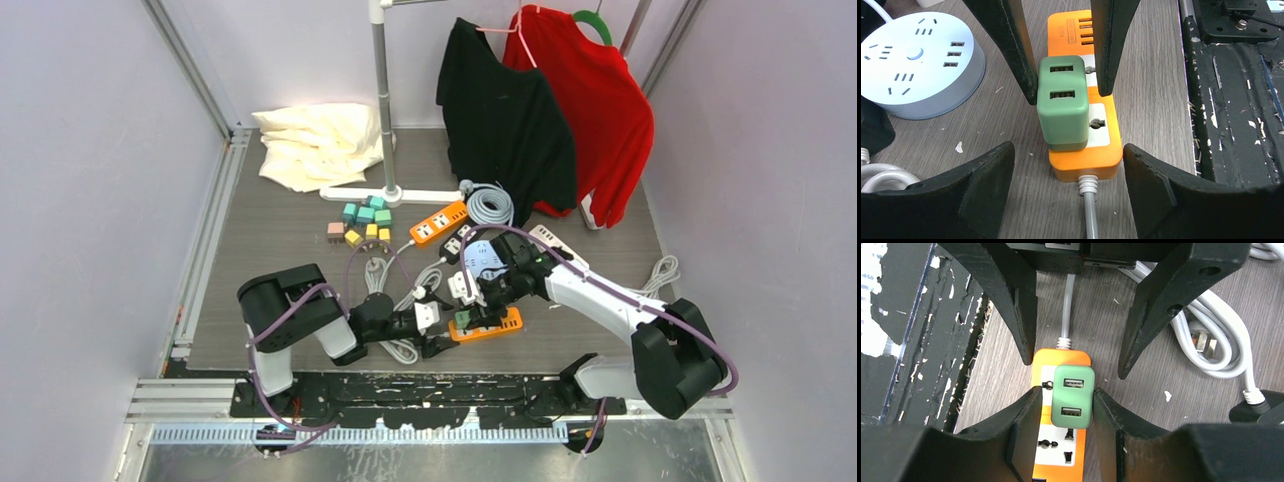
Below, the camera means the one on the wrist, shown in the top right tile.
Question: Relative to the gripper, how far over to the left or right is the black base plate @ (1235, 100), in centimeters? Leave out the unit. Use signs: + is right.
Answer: +14

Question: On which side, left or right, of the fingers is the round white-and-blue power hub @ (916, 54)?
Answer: left

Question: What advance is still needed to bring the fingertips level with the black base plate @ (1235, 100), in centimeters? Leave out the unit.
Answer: 5

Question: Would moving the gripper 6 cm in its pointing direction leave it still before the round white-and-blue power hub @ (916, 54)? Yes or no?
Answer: Yes.

